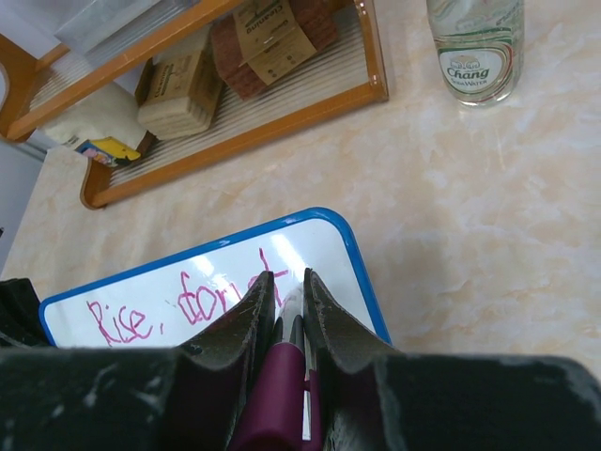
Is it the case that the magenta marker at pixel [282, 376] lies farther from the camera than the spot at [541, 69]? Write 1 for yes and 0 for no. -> 0
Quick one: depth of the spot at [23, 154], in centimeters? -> 82.2cm
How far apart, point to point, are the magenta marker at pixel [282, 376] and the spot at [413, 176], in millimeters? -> 303mm
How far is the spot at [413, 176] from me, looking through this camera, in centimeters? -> 35.0cm
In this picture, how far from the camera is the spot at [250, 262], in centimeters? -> 23.0cm
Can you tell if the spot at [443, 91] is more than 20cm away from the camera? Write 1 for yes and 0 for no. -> 1
